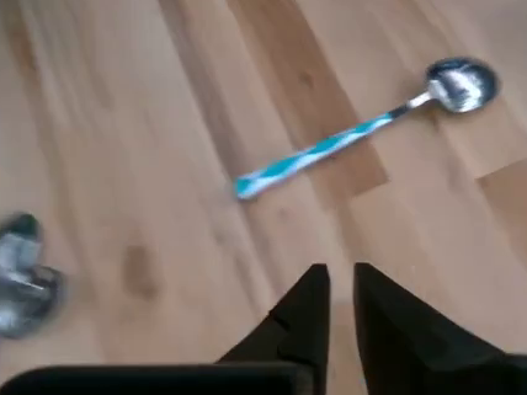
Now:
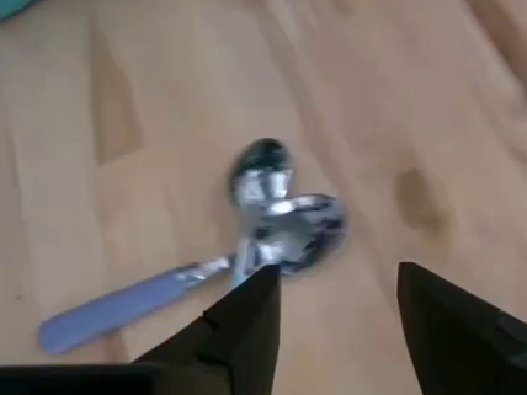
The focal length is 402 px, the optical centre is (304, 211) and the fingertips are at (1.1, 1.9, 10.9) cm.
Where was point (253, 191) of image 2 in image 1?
[4, 260]
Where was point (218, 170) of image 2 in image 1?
out of view
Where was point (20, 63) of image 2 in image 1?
out of view
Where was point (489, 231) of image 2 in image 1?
[188, 299]
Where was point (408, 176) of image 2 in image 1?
[134, 253]
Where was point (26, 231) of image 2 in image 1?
out of view
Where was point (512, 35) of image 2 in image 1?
[229, 138]
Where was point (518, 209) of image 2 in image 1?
[212, 281]
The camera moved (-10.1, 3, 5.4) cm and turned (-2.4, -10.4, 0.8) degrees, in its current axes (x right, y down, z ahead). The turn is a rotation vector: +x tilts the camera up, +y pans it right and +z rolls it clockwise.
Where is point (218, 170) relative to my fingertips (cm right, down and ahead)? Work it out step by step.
In image 1: out of view, so can't triangulate
Estimated depth: about 20.5 cm
Right of the camera = (x - centre x) * depth / focal length = (218 - 304) * 20.5 / 402 = -4.4 cm
Down from the camera = (y - centre y) * depth / focal length = (170 - 211) * 20.5 / 402 = -2.1 cm
Offset = (right, down, depth) - fingertips = (-4.4, -2.1, 20.5) - (1.1, 1.9, 10.9) = (-5.5, -4.0, 9.6) cm
Is that point where the fingertips would close? no
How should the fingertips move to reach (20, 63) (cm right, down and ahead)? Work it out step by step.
In image 1: out of view, so can't triangulate
Estimated depth: about 25.3 cm
Right of the camera: about -18.2 cm
Down from the camera: about -9.5 cm
Offset = (right, down, depth) - fingertips = (-18.2, -9.5, 25.3) - (1.1, 1.9, 10.9) = (-19.3, -11.4, 14.4) cm
Is that point where the fingertips would close? no
